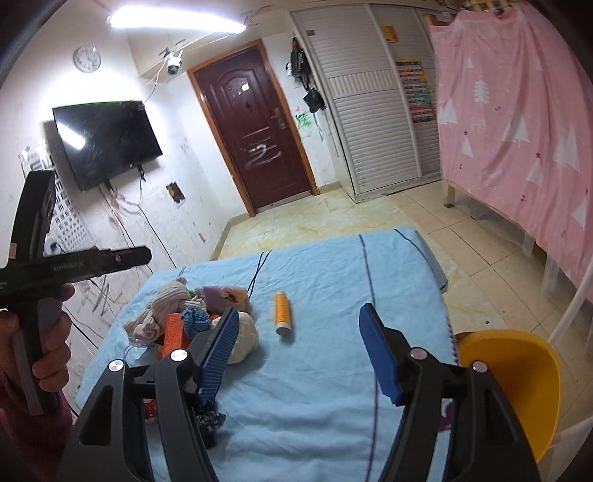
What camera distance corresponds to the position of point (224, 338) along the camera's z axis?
0.09m

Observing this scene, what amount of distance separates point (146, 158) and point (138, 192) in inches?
10.79

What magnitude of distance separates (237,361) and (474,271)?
1.34 meters

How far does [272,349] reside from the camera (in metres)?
0.23

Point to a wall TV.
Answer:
(106, 141)

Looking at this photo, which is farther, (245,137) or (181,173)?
(245,137)

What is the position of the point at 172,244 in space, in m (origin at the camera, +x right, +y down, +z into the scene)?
(-0.929, -0.066, 1.506)

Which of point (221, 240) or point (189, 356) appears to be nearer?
point (189, 356)

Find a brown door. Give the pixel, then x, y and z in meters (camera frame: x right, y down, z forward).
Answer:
(256,130), at (-0.468, -1.371, 2.252)

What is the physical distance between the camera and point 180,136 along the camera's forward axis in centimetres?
195.2

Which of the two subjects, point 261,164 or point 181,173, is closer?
point 181,173

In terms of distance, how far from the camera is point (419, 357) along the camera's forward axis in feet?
0.23

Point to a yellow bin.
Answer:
(515, 378)

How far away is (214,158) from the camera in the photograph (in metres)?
2.34

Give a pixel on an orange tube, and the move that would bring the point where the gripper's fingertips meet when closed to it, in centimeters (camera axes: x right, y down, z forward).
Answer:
(282, 312), offset (-1.8, 2.9, 11.6)

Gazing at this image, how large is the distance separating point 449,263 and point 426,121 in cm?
153.8

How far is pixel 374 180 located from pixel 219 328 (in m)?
2.21

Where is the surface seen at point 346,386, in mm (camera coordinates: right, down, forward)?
(41, 114, 167)

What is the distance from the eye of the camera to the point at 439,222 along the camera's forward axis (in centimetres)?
147.9

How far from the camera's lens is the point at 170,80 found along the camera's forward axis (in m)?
1.71

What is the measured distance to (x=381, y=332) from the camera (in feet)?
0.29
